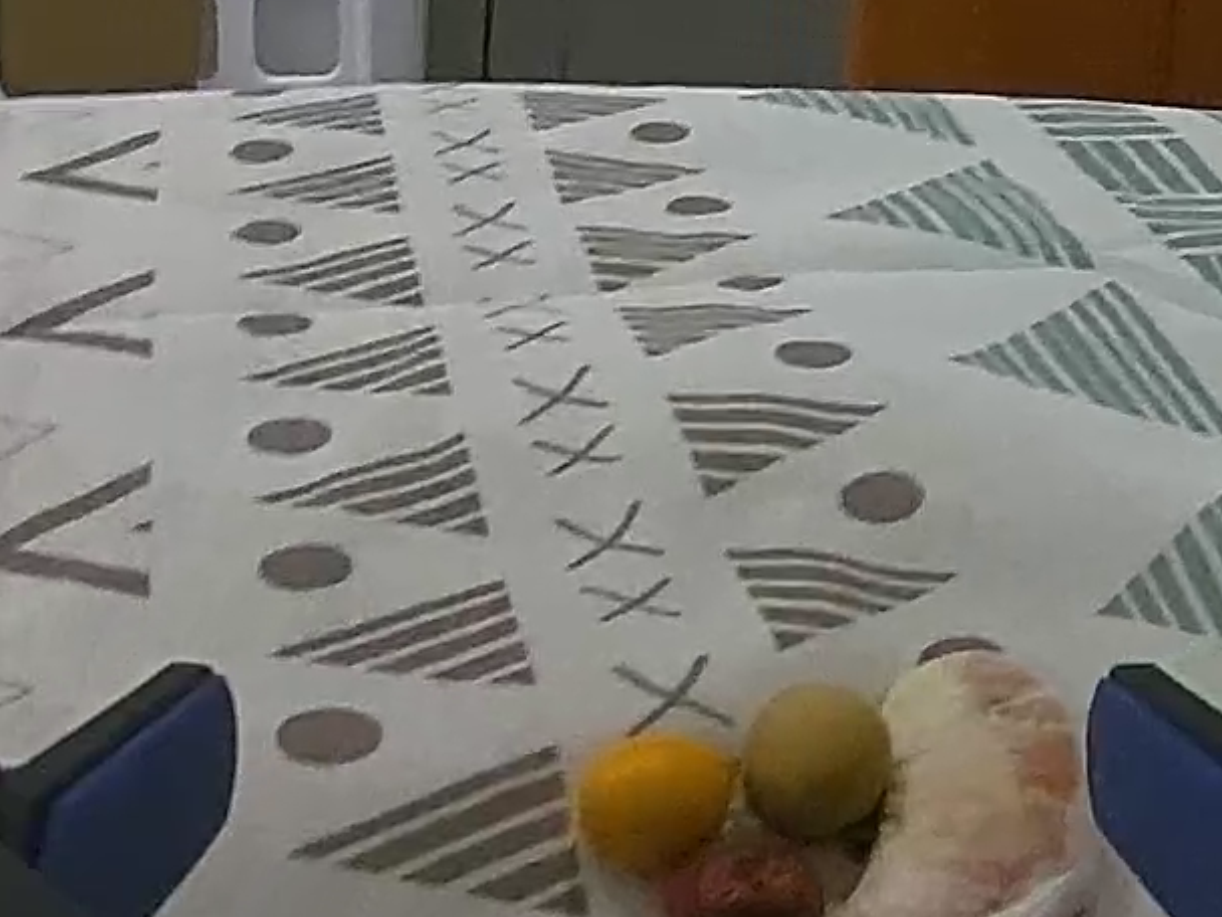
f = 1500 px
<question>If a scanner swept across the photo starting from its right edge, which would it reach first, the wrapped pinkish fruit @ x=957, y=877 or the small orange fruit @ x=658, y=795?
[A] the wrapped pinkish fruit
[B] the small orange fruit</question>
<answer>A</answer>
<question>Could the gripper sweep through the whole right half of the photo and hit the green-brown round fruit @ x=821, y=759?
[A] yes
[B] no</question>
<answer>A</answer>
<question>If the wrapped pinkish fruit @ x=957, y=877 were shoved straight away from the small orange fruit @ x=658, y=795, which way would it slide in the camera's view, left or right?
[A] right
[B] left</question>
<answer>A</answer>
